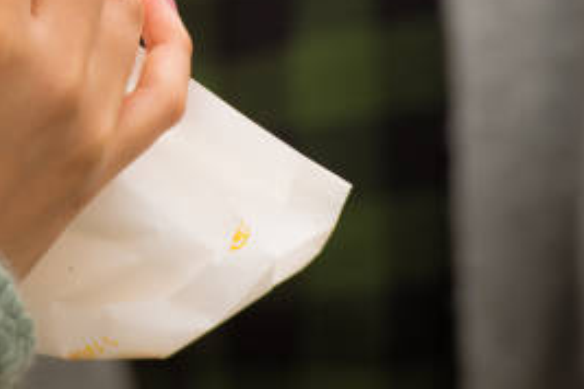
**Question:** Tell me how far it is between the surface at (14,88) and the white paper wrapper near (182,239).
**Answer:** That's roughly 9.6 centimetres.

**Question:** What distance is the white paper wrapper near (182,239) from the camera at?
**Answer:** Approximately 57.2 centimetres.

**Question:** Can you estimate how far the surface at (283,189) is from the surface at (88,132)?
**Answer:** approx 8.2 centimetres

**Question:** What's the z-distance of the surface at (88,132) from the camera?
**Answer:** 51.9 centimetres, roughly.

